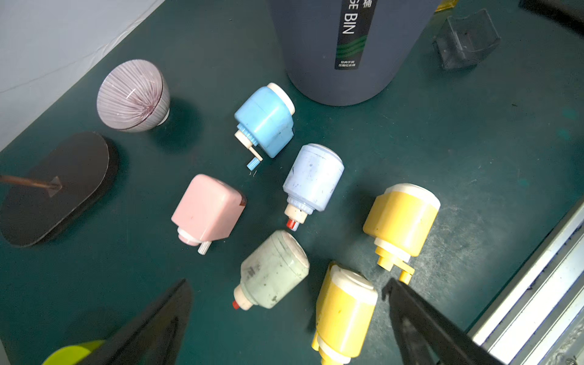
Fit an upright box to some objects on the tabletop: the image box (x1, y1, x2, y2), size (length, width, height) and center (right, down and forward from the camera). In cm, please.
1. pink bottle: [171, 174, 246, 255], [9.8, 5.7, 7.6], [-10.6, 4.6, 27.5] cm
2. blue bottle: [235, 83, 295, 171], [9.1, 5.3, 8.3], [-3.5, -6.4, 28.2] cm

